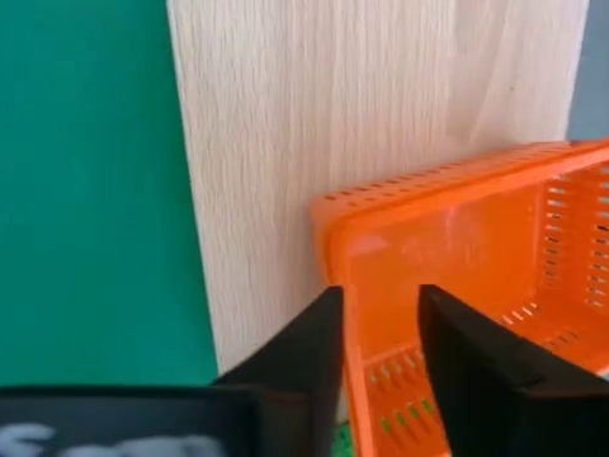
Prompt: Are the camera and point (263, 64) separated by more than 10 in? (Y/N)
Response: N

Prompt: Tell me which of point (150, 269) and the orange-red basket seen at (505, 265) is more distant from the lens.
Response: point (150, 269)

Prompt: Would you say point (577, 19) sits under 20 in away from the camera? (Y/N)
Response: Y

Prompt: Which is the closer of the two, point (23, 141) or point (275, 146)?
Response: point (275, 146)

